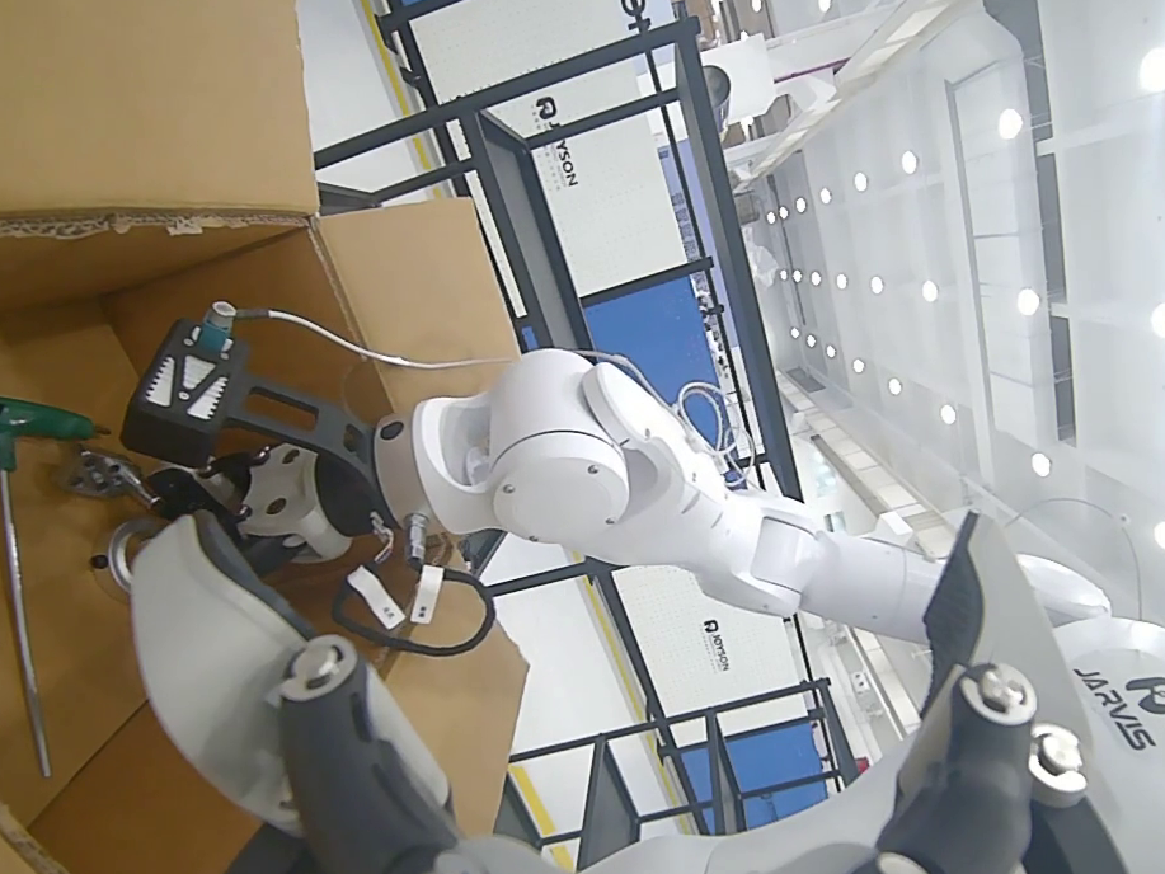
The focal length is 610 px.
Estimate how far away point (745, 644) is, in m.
3.494
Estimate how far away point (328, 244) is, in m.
0.361
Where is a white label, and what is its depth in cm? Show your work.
Position in the image: (391, 611)
Endpoints: (355, 569), (398, 625)
Size in pixels = √((398 − 355)² + (625 − 569)²) = 71 px
Real size ≈ 3.9 cm
Distance from the camera = focal length × real size / size in pixels = 610 × 3.9 / 71 = 33.5 cm
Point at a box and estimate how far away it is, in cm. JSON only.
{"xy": [103, 127], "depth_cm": 20.0}
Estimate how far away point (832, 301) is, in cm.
691.1
